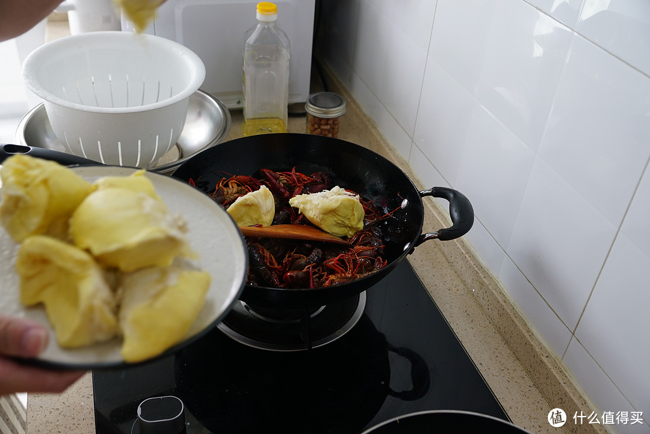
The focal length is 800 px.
Do you think the durian flesh piece near (x=127, y=229) or the stainless steel bowl near (x=187, y=145) is closer to the camera? Answer in a sentence.
Answer: The closer one is the durian flesh piece.
Please identify which of the wooden spatula and the white plastic colander is nearest the camera. Answer in a sentence.
Answer: The wooden spatula is the nearer one.
Edge to edge, how wide is the white plastic colander? No need to be exact. Tell me briefly.
Answer: About 9 inches, judging by the image.
From the camera, how far is the peanut in jar? No need to be exact. Answer in a sentence.
Answer: It's roughly 47 inches from the lens.
Quick check: how far is the wooden spatula near (x=291, y=232) from the durian flesh piece near (x=127, y=229)? No need to be exact. Tell me briefly.
Answer: 14 inches or so.
